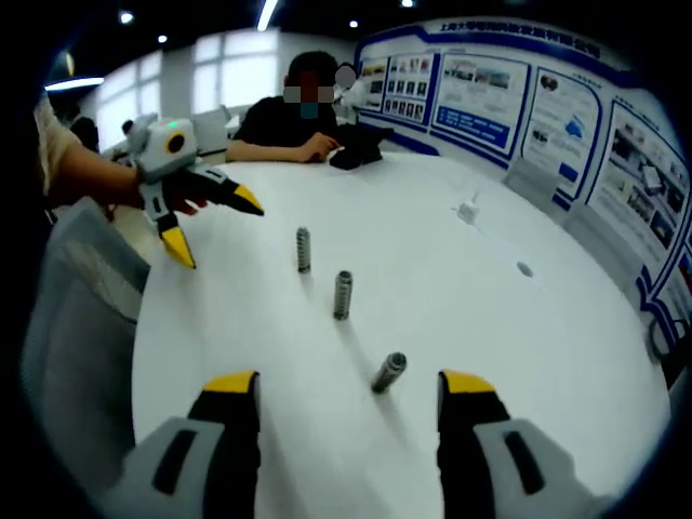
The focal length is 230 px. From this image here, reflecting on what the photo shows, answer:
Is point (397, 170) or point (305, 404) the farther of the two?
point (397, 170)

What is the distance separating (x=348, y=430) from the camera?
14.4 cm

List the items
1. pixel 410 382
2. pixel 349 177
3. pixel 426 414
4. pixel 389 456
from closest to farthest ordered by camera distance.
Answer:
1. pixel 389 456
2. pixel 426 414
3. pixel 410 382
4. pixel 349 177

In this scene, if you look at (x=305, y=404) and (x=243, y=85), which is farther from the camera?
(x=243, y=85)

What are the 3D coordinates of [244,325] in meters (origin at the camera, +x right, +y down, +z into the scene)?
(-0.105, 0.059, 0.205)

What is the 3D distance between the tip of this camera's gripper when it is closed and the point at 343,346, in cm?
7.9

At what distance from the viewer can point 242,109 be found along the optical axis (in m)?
3.072

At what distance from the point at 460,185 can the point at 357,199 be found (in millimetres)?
400

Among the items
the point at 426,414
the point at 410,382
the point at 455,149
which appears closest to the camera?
the point at 426,414

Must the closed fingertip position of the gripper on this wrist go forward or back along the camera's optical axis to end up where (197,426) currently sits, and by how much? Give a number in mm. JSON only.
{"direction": "back", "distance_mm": 79}

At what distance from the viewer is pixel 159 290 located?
0.217 metres

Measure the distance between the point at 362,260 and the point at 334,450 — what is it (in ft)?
0.743

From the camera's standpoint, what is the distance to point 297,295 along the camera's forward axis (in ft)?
0.798

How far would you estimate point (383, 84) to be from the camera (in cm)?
279.4

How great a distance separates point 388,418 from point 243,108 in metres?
4.627

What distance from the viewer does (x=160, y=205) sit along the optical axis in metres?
0.174

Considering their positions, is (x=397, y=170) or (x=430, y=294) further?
(x=397, y=170)

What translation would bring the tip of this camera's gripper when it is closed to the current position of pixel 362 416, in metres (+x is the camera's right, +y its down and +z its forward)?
(0.006, 0.058, 0.029)

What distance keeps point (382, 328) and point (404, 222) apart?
23.0cm

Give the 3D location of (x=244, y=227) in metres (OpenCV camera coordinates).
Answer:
(-0.167, -0.063, 0.332)

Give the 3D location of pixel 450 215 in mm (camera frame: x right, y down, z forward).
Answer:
(213, -109, 442)

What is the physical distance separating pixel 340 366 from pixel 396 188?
439 mm

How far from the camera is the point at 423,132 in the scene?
2470mm

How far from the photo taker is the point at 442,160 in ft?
2.896

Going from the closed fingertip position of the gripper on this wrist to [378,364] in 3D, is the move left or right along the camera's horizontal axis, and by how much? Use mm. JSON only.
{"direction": "right", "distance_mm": 22}

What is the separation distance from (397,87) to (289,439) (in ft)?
12.347

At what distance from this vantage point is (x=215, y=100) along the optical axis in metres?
2.711
